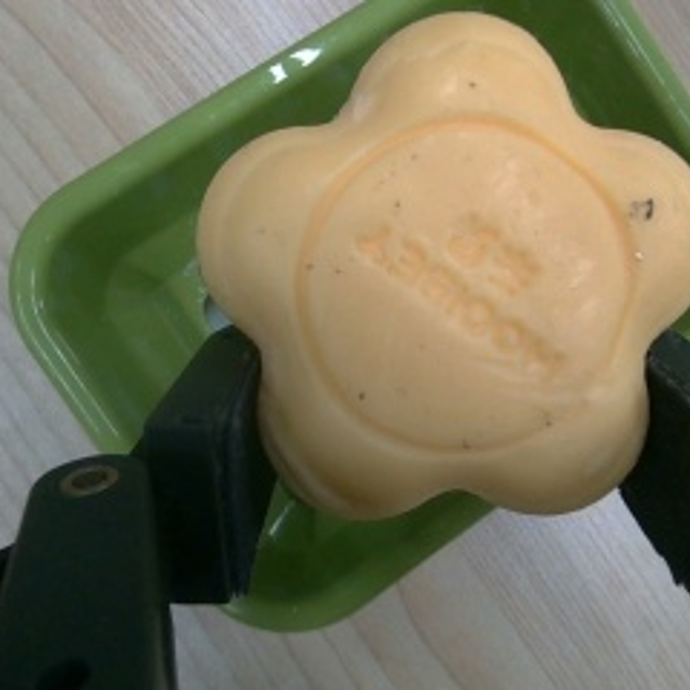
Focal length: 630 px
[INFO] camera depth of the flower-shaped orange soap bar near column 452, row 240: 6.5 cm
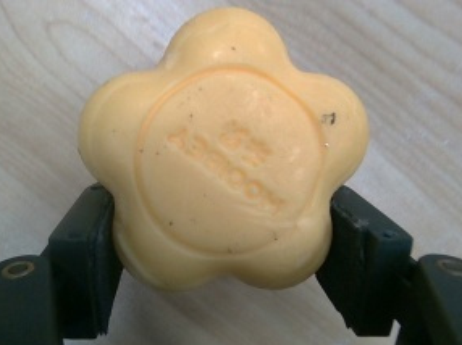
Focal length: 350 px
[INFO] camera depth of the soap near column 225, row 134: 6.6 cm
